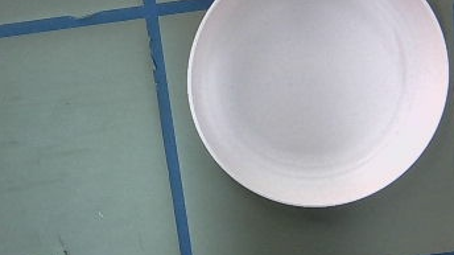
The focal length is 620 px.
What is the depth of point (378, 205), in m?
0.51
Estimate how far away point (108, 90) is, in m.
0.50
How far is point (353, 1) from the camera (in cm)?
47.3
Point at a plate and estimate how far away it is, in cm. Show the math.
Position in the image: (321, 77)
Endpoints: (188, 77), (449, 77)
Apparent size = 449 - 188 = 261 px
Actual size ≈ 19.6 cm
Depth = focal length * actual size / apparent size = 620 * 19.6 / 261 = 46.6 cm
